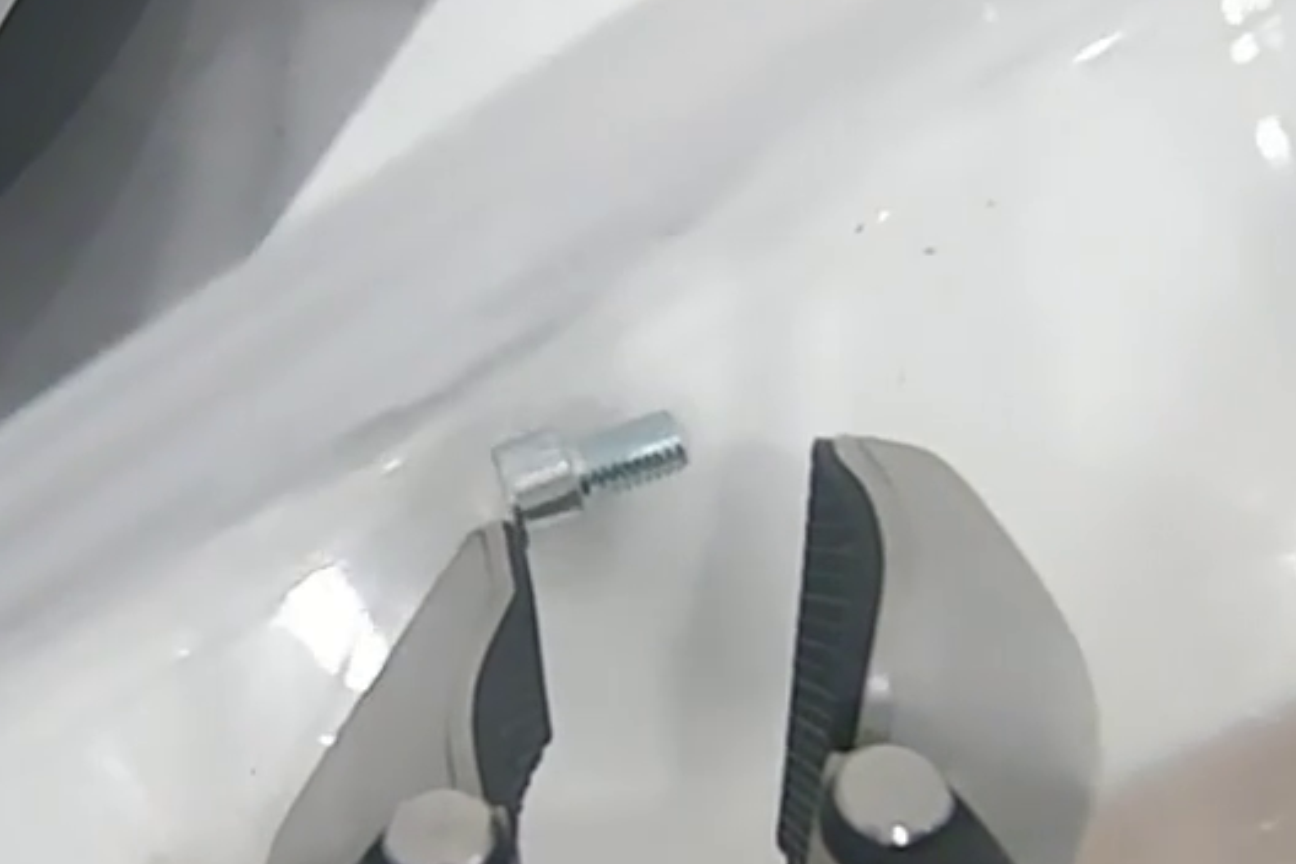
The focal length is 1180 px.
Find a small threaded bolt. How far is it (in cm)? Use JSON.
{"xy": [548, 477], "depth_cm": 13.5}
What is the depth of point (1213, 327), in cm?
14.1
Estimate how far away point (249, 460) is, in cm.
13.9
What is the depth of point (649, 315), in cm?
13.8
